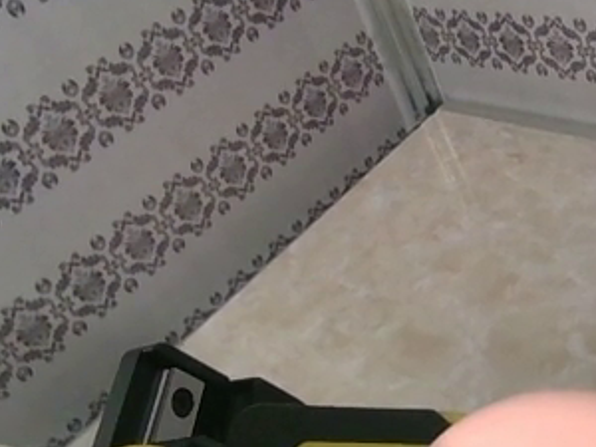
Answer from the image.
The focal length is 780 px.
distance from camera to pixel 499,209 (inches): 27.4
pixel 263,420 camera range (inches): 5.6
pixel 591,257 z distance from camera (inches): 23.6
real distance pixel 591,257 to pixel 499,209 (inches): 4.5
